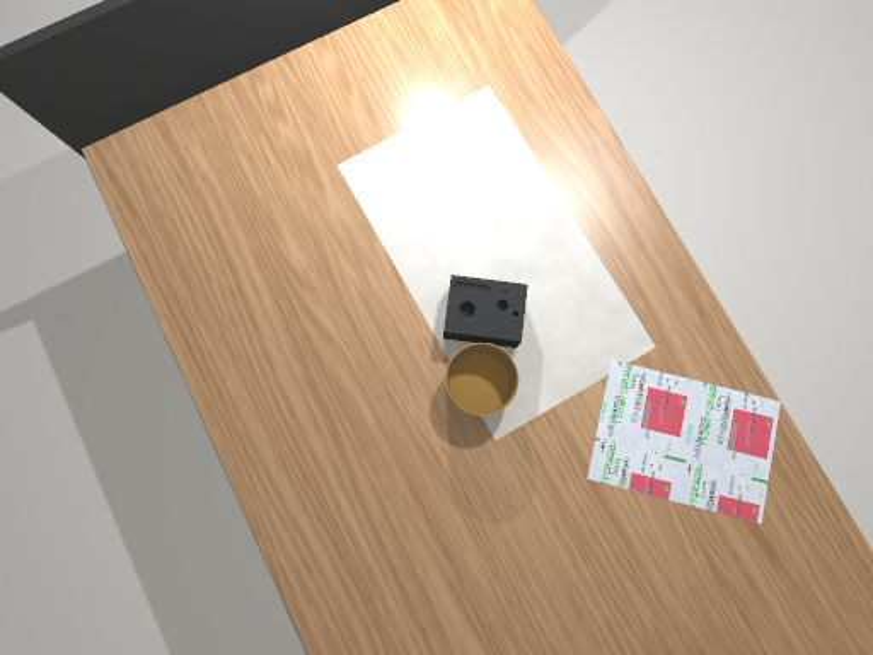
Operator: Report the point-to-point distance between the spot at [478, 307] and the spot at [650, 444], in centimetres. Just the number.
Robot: 37.8
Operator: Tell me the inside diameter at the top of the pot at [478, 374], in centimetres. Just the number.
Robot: 11.5
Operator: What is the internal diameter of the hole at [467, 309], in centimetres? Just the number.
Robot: 2.7
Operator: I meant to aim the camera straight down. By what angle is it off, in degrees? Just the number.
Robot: 10
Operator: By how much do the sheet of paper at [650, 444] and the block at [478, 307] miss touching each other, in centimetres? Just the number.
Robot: 16.6
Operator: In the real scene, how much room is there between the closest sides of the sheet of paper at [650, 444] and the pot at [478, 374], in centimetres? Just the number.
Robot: 16.1
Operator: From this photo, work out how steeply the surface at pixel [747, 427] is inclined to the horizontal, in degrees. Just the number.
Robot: 0
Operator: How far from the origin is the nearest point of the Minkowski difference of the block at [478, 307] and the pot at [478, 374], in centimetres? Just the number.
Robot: 1.0
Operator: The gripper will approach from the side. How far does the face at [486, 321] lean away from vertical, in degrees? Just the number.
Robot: 90
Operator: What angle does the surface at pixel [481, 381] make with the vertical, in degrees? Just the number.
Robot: 90
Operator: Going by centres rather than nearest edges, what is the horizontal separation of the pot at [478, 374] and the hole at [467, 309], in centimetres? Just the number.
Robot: 11.9
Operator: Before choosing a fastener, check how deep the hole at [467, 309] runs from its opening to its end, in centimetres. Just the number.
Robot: 2.2
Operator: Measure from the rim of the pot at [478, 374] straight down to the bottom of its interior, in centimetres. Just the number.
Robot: 7.3
